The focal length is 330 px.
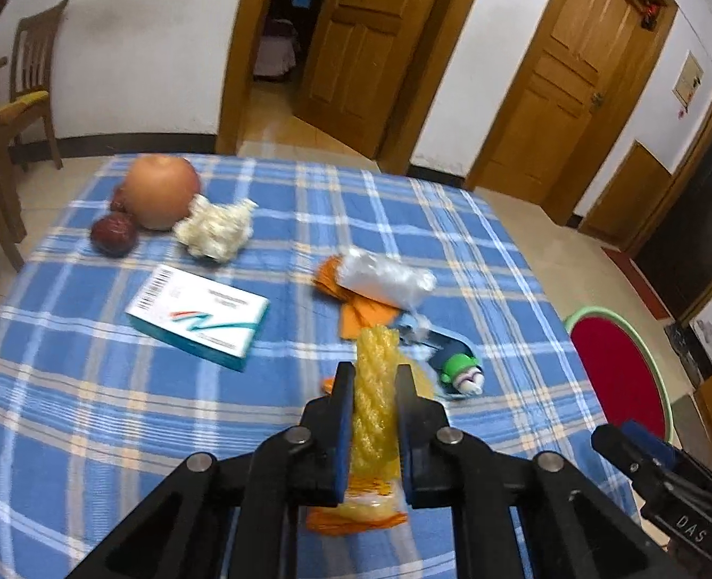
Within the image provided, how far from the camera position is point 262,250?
27.3cm

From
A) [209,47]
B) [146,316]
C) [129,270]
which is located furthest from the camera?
[209,47]

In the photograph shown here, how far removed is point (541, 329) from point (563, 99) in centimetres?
207.3

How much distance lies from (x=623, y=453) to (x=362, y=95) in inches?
77.53

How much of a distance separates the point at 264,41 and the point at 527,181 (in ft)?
8.756

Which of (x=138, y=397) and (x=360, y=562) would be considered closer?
(x=360, y=562)

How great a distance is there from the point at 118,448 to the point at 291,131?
81.72 inches

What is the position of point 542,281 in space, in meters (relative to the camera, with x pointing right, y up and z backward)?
(0.913, 0.038, -1.421)

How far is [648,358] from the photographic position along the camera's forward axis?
0.343 metres

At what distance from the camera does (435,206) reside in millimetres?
401

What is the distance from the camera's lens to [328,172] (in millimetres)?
394

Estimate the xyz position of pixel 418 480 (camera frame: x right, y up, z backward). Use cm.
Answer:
(1.3, -4.3, -6.3)

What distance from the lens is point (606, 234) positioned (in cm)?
214.8

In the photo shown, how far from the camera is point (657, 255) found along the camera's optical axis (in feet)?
6.305

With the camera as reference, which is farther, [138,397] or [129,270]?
[129,270]

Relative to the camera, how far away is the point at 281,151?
1648 mm

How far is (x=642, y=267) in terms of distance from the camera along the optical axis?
2088mm

